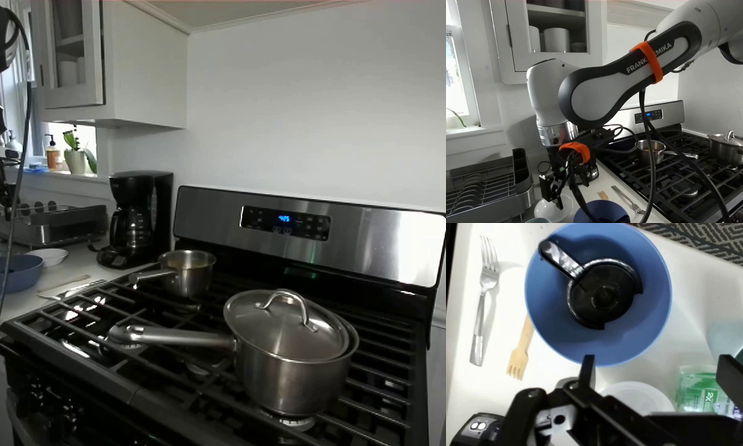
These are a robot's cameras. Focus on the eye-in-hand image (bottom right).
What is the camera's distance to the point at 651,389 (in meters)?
0.32

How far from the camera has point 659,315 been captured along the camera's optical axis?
26.8 centimetres

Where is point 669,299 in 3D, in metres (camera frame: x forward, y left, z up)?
(0.246, -0.083, 0.039)

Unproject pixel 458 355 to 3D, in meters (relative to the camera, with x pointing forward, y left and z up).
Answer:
(0.405, 0.228, -0.036)

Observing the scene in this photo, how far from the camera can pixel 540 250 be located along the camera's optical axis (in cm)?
25.7

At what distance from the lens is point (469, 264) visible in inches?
14.03

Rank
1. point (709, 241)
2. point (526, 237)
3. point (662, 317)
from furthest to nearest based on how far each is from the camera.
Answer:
point (709, 241)
point (526, 237)
point (662, 317)

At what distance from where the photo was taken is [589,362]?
14.3 cm

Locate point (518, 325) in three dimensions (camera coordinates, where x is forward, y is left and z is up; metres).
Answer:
(0.367, 0.118, 0.014)

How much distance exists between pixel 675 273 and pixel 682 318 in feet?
0.21

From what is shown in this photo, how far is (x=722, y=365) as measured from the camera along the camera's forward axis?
14.6 centimetres

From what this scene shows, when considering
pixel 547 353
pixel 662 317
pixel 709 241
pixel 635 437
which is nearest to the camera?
pixel 635 437

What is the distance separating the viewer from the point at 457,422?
0.44 meters

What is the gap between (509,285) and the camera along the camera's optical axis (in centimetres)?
35.3

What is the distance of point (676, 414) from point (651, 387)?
22.5 centimetres

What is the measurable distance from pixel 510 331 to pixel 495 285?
73mm

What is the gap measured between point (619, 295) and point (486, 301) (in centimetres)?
21.0

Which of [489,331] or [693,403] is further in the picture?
[489,331]

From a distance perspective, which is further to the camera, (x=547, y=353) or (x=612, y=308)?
(x=547, y=353)

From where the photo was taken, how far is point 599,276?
0.935 ft

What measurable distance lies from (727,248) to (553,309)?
116.3 cm

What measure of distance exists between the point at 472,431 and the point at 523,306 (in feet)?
0.72
